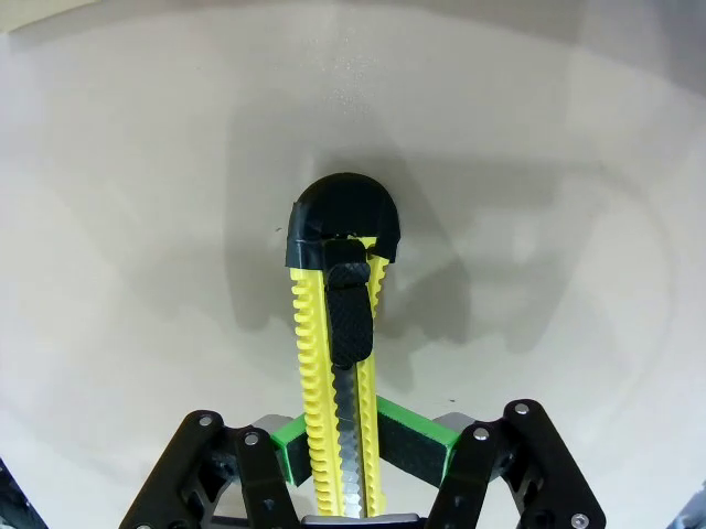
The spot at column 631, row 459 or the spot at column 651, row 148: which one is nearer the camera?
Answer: spot at column 651, row 148
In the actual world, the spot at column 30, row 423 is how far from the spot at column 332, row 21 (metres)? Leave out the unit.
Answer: 0.306
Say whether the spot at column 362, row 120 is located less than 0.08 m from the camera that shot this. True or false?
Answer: False.
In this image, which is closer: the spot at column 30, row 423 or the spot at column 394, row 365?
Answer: spot at column 394, row 365
